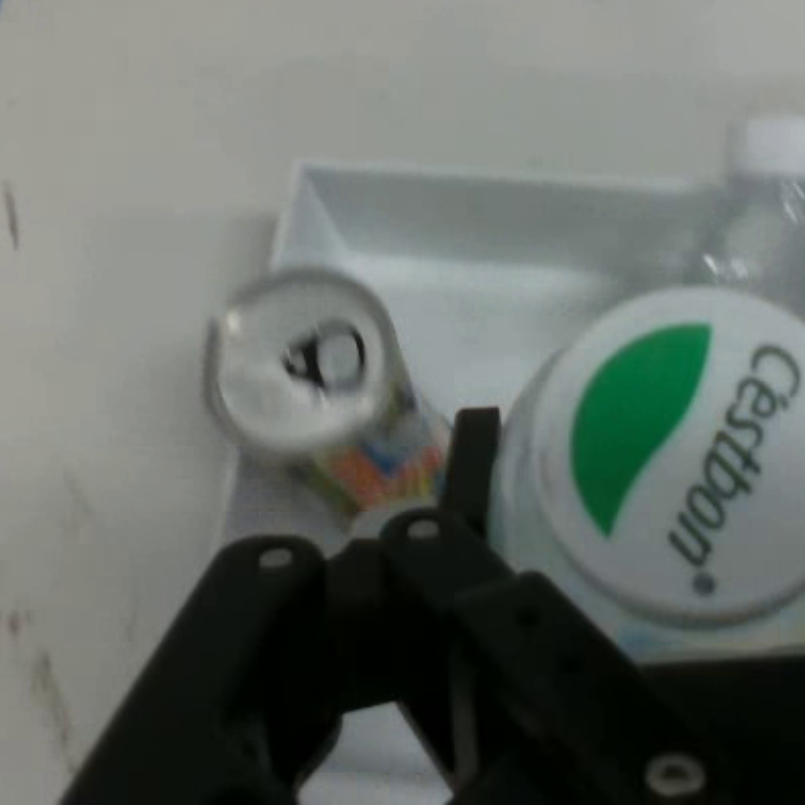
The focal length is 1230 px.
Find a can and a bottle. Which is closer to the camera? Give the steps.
Can: at (316, 398), depth ≈ 32.1 cm
Bottle: at (683, 479), depth ≈ 15.0 cm
Comparison: 15.0 < 32.1
Answer: bottle
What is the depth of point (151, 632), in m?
0.446
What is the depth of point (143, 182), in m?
0.515
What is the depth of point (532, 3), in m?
0.517
